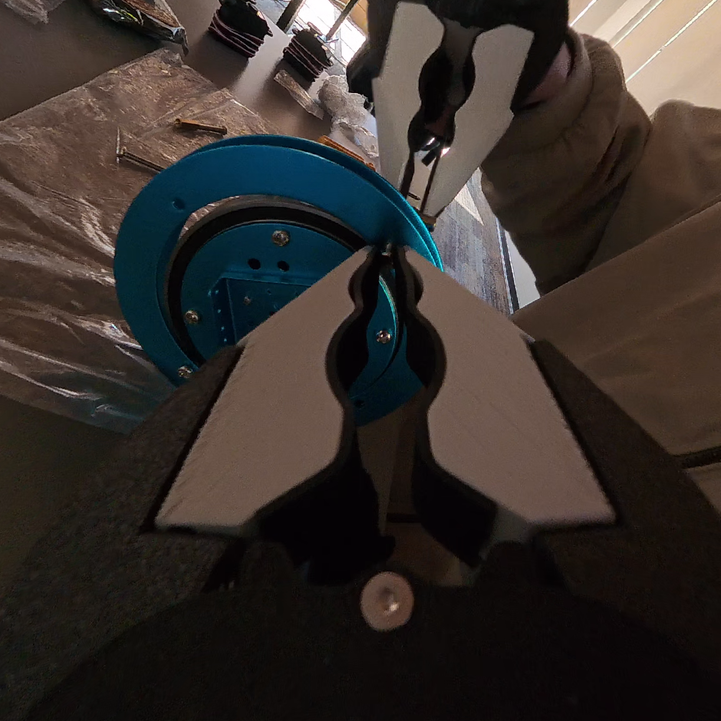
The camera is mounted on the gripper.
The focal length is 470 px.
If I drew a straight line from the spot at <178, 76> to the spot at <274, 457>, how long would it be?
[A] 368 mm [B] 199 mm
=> A
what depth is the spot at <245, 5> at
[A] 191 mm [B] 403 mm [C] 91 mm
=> B
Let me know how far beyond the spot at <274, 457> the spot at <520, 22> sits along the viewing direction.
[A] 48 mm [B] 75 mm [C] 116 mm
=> C
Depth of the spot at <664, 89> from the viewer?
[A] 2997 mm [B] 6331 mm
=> A
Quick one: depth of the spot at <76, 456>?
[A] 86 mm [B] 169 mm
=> B
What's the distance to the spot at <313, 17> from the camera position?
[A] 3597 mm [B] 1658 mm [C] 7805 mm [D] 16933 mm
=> A
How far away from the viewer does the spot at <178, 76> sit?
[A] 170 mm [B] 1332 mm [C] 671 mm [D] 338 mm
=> D
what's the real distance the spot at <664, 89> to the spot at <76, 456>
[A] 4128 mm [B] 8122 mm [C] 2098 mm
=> A
